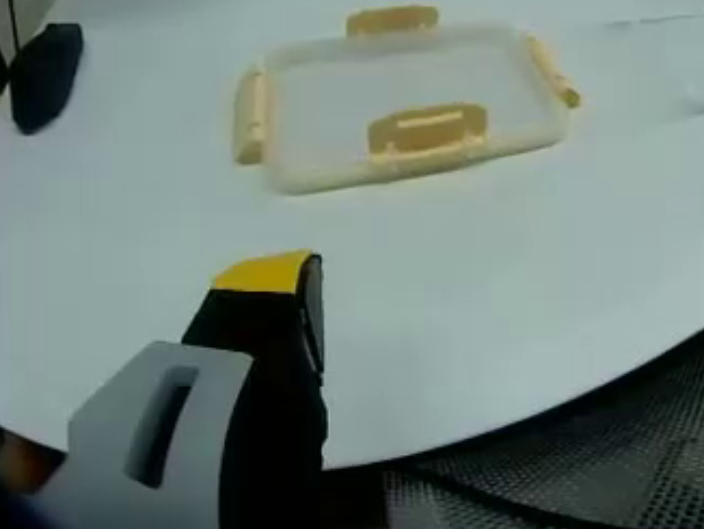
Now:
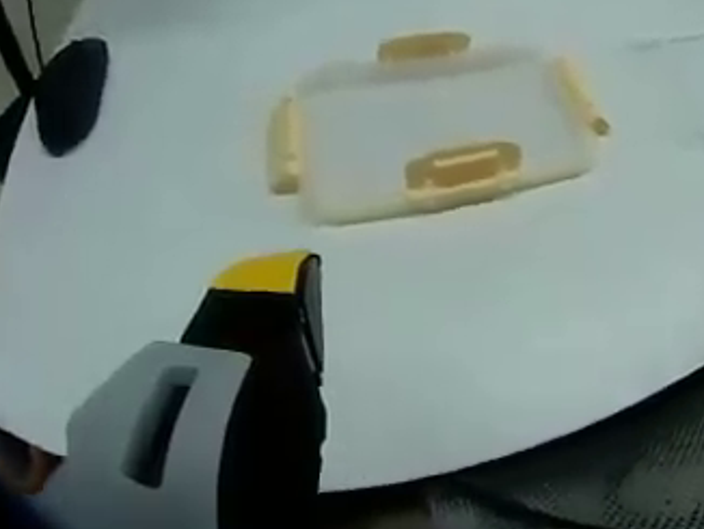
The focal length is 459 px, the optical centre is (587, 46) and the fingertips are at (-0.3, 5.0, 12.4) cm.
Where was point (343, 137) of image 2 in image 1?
[309, 107]
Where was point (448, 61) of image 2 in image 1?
[417, 35]
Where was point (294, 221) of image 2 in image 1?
[259, 190]
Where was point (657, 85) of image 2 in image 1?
[629, 61]
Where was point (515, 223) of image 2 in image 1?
[483, 193]
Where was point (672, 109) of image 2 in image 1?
[645, 83]
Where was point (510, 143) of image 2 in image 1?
[476, 106]
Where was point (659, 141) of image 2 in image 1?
[632, 113]
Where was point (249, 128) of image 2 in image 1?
[217, 101]
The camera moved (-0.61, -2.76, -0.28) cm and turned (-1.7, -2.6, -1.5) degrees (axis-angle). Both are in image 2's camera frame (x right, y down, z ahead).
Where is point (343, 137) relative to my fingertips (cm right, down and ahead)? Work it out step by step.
Same point in image 1: (309, 107)
Lens distortion: too large to triangulate
Depth by eye ≈ 23.2 cm
Right of the camera ≈ -13.9 cm
Down from the camera ≈ 5.2 cm
From the fingertips = (right, down, depth) − fingertips = (-13.9, 5.2, 23.2) − (-0.3, 5.0, 12.4) = (-13.6, 0.2, 10.8) cm
Between the fingers? no
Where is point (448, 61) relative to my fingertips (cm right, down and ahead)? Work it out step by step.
Same point in image 1: (417, 35)
Lens distortion: small
Without the rotation = (417, 35) rotated by (1.7, 2.6, 1.5) degrees = (441, 18)
Parallax in y = 18 − 61 = -43 px
Pixels from centre = 18 − 46 = -28 px
Depth = (focal length × move down − pixels from centre × move ahead) ÷ parallax = (459 × (-2.76) − (-28) × (-0.28)) ÷ (-43) = (-1266.84 − 7.84) ÷ (-43) = -1274.68 ÷ (-43) = 29.6 cm
Right of the camera ≈ -9.2 cm
Down from the camera ≈ 1.0 cm
From the fingertips = (right, down, depth) − fingertips = (-9.2, 1.0, 29.6) − (-0.3, 5.0, 12.4) = (-8.9, -4.0, 17.2) cm
Between the fingers? no
